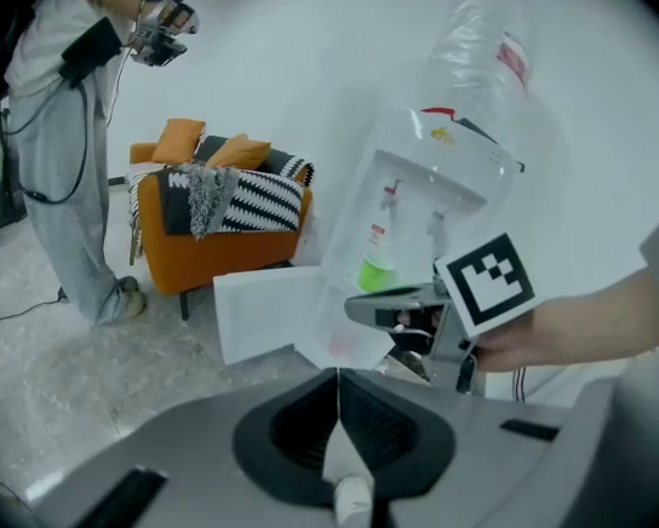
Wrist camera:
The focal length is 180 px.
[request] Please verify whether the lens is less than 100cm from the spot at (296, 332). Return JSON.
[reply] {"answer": true}
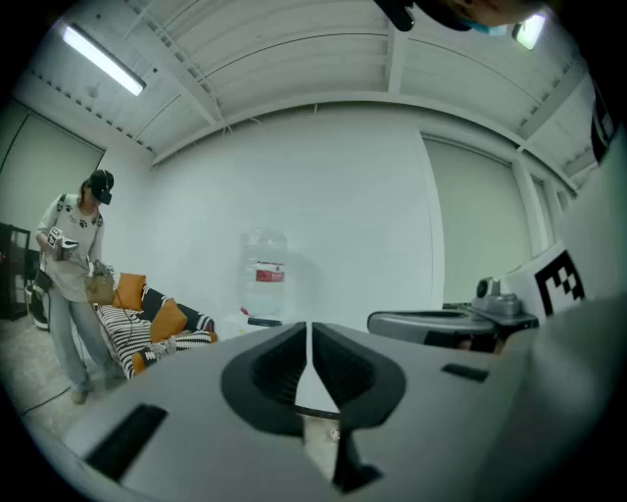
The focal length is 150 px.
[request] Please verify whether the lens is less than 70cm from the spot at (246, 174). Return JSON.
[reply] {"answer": false}
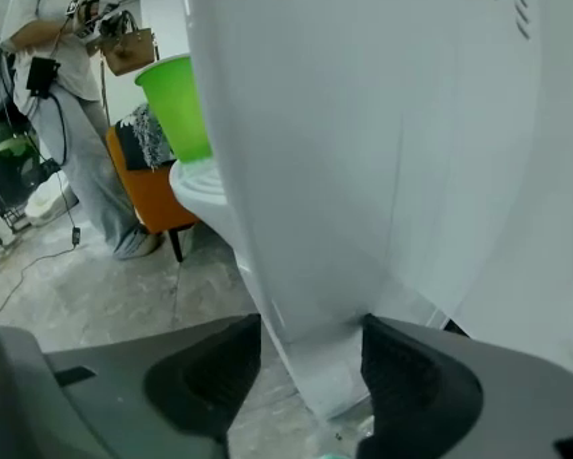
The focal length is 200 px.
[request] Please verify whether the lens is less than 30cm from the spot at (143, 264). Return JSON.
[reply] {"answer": false}
